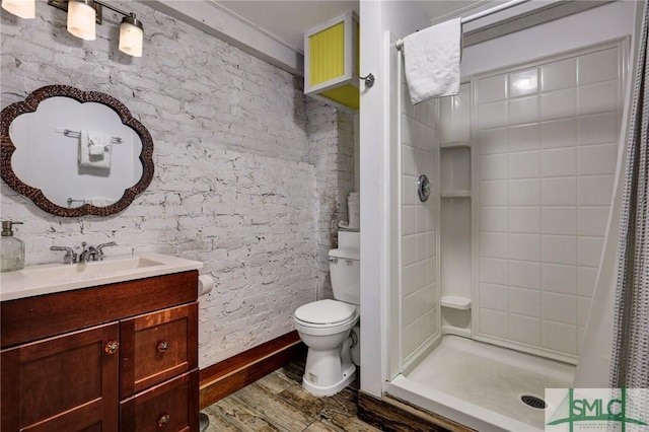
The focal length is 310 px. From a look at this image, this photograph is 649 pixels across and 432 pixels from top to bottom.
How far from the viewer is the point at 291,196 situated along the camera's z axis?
8.62 ft

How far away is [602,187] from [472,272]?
38.1 inches

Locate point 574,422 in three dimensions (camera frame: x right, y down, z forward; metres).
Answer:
(1.05, 0.87, 1.32)

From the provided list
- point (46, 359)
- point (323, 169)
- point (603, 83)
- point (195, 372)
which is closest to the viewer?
point (46, 359)

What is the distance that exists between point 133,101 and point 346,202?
1.69 m

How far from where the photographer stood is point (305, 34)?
2.33 metres

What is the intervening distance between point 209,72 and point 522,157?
2223mm

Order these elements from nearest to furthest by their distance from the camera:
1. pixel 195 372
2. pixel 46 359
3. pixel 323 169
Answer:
pixel 46 359
pixel 195 372
pixel 323 169

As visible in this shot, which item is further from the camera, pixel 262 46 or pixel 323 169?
pixel 323 169

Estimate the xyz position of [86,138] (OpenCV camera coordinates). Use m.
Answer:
(-1.19, -0.39, 1.56)

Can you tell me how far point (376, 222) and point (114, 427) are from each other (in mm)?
1464

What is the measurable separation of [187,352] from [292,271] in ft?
4.04

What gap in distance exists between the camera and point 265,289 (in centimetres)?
242

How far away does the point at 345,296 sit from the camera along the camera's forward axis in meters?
2.33

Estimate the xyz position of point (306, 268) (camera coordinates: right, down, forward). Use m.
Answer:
(-0.16, 0.46, 2.76)

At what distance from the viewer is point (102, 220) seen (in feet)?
5.32

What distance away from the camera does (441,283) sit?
2.51m

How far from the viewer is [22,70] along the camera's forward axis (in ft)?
4.56

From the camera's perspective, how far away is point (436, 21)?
2.20m

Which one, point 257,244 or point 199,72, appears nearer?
point 199,72

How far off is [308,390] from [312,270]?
1.03 metres

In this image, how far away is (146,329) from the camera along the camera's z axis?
4.36ft

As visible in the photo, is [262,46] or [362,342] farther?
[262,46]
